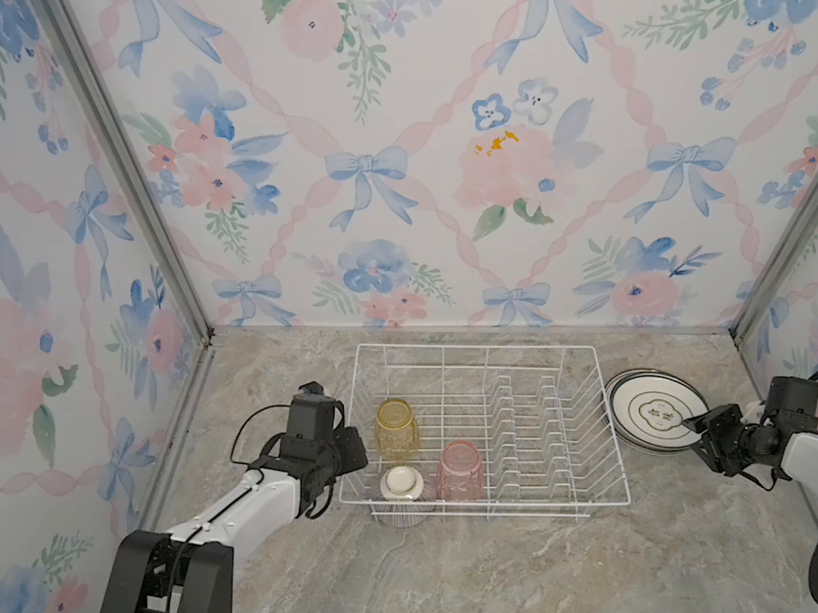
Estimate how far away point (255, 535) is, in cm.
54.4
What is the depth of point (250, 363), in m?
1.175
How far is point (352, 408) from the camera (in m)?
0.961
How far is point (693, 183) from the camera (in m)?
1.003
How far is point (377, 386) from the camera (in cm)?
113.5
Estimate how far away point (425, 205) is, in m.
1.041
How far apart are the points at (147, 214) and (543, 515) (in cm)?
87.8
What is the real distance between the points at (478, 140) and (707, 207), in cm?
44.6
